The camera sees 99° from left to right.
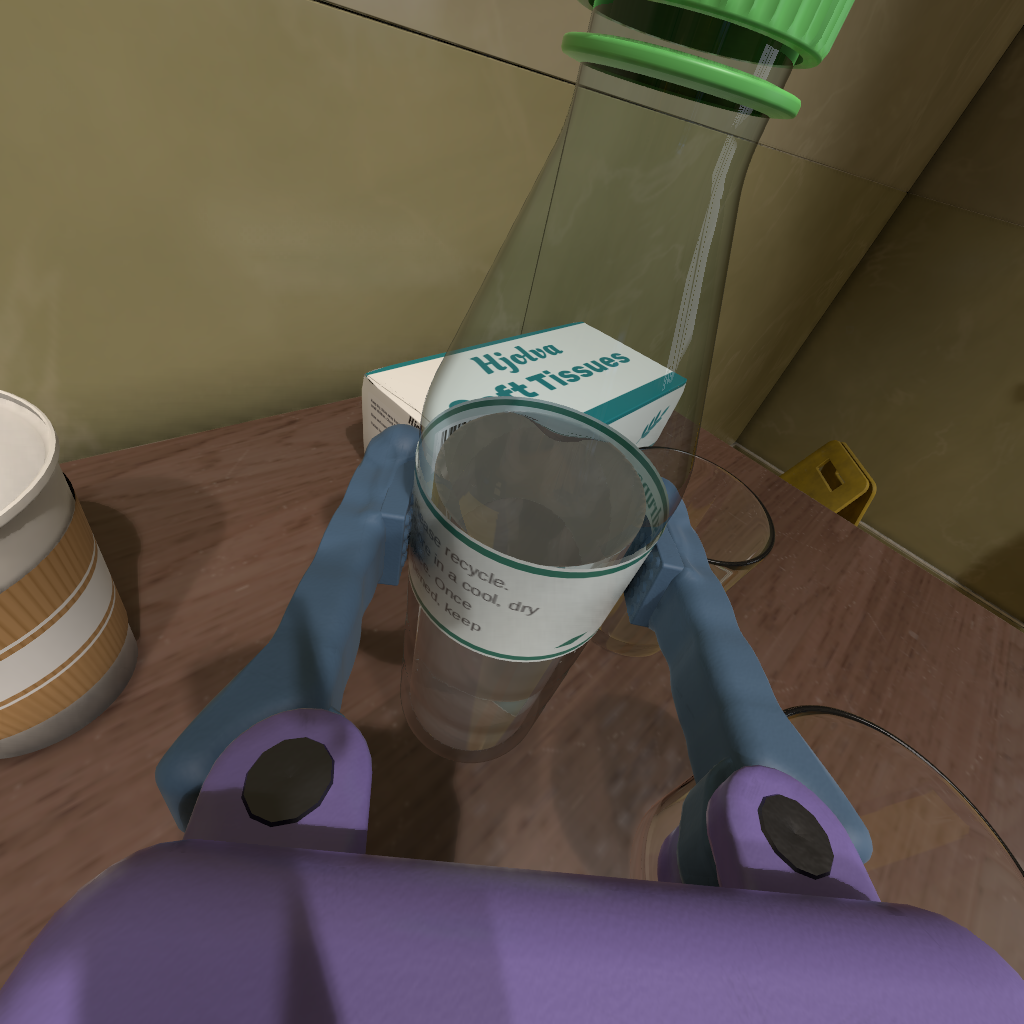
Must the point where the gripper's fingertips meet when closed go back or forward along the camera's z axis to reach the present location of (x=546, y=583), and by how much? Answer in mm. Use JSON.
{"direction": "back", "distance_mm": 47}

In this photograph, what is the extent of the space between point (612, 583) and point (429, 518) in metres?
0.042

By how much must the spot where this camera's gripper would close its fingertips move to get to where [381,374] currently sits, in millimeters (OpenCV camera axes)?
(-83, -78, 130)

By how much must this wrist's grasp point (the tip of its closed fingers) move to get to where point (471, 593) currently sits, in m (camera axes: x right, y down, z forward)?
(-0.013, 0.023, -0.038)

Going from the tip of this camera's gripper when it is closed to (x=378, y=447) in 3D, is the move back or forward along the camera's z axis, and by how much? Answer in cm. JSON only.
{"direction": "back", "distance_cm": 2.0}

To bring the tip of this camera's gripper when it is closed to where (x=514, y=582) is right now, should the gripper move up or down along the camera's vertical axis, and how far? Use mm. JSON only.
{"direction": "down", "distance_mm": 20}

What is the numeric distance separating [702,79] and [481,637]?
4.01 inches

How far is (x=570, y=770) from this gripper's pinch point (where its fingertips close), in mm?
140

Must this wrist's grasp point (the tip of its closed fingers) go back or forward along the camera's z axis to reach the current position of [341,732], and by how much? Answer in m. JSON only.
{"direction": "back", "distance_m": 0.080}

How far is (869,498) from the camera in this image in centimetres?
103.0

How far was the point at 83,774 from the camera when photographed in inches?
6.41

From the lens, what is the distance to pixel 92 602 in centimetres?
15.1

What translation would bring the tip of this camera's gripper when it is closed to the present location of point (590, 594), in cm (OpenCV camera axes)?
(1.3, 2.3, -4.1)

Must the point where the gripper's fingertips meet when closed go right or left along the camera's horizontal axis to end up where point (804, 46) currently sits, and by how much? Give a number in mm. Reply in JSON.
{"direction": "right", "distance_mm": 28}

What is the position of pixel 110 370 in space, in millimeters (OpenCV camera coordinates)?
(-244, -86, 266)

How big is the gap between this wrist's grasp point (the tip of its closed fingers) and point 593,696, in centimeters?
14.0

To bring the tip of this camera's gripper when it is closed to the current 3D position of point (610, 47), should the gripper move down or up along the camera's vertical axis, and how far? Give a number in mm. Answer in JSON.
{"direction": "up", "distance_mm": 48}

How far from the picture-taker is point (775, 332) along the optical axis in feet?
3.703

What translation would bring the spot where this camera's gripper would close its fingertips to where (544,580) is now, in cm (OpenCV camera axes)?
(0.3, 1.9, -4.7)

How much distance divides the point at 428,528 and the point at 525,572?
0.081ft
